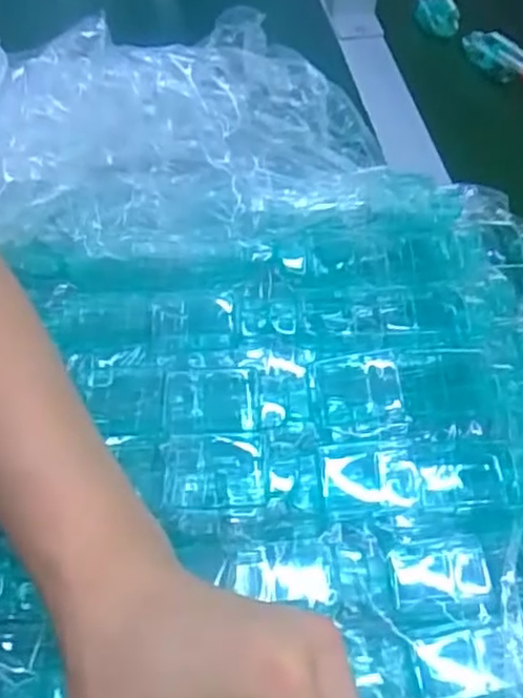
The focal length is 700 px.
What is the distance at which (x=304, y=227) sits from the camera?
400mm

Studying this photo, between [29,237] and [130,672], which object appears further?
[29,237]

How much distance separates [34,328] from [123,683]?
15.2 centimetres

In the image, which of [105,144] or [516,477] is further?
[105,144]

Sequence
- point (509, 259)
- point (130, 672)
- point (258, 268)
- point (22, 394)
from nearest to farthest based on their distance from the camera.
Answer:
point (130, 672)
point (22, 394)
point (258, 268)
point (509, 259)

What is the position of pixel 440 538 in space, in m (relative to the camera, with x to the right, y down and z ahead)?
(0.083, 0.088, 0.318)

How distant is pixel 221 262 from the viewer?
0.383 meters

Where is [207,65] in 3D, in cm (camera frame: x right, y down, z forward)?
(-3.0, -15.7, 39.6)

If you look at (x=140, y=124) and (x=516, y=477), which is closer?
(x=516, y=477)

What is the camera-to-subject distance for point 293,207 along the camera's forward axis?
0.400 metres

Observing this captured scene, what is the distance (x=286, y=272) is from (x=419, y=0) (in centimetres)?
39.9

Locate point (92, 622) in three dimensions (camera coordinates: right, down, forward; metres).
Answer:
(-0.053, 0.086, 0.220)

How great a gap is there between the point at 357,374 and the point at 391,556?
9.4 cm

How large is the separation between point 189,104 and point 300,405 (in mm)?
179

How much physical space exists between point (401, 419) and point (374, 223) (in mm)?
138

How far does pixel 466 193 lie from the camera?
17.79 inches

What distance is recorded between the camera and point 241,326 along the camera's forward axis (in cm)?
37.2

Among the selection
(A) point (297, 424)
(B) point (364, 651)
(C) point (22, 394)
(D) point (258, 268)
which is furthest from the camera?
(D) point (258, 268)

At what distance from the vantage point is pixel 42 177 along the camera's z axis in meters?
0.372

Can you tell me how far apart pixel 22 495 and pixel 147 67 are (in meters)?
0.249

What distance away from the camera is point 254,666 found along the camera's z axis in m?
0.194

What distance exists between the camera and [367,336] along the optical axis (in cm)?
36.8

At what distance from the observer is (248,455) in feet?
1.079
